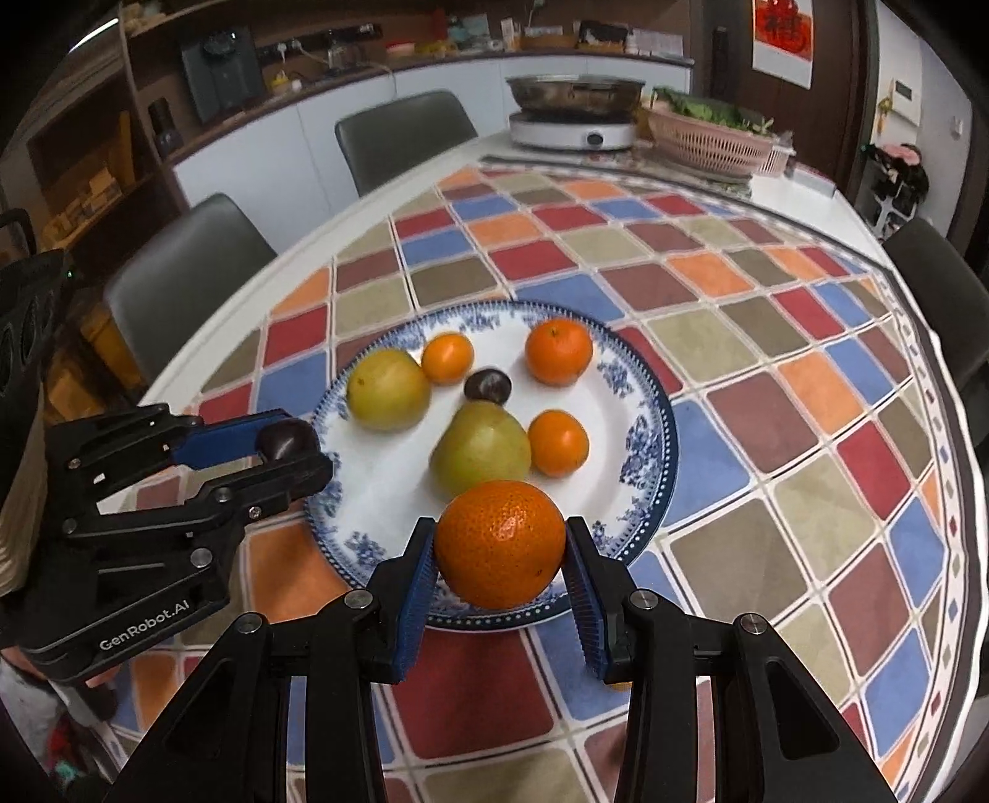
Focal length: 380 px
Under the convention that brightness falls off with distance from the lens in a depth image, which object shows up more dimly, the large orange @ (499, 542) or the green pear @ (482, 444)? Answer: the green pear
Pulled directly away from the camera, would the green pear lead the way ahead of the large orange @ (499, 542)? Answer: yes
